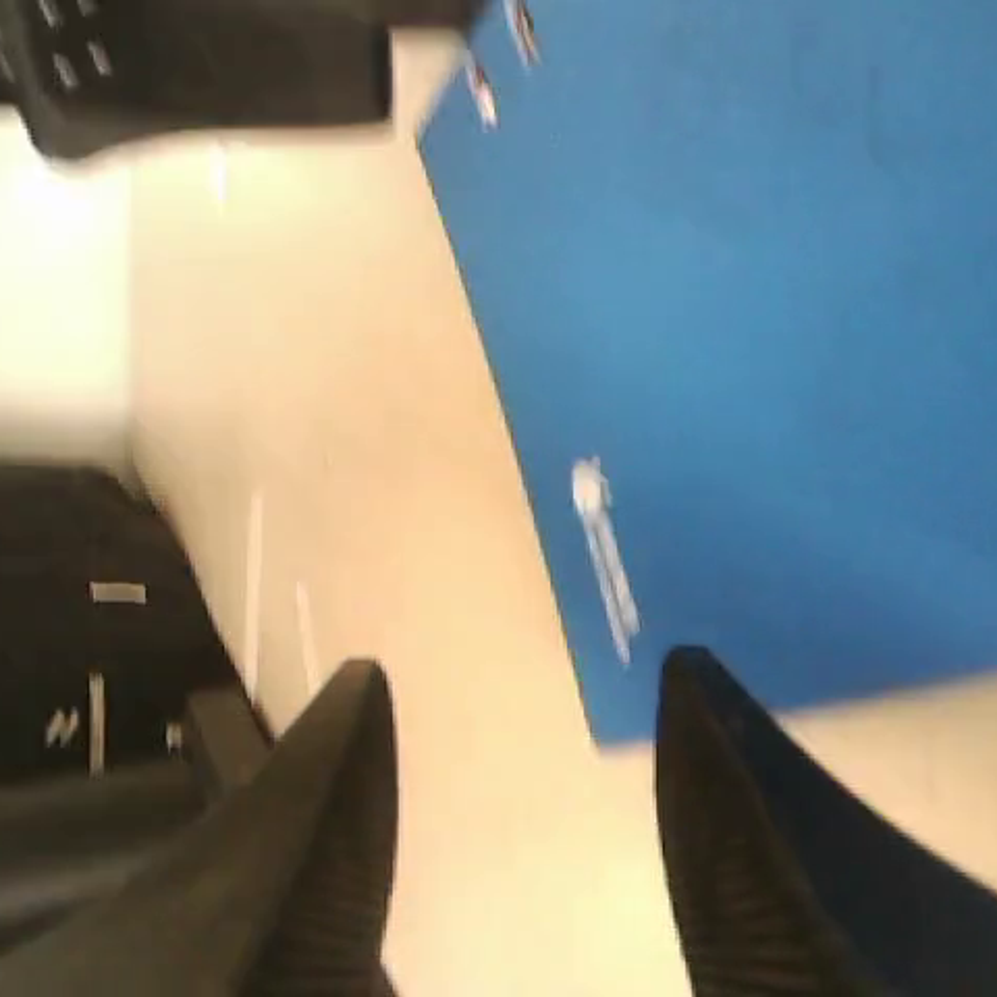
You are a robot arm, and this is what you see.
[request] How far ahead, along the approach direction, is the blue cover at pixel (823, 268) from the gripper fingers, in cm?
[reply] 4.4
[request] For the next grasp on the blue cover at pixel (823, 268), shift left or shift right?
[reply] right
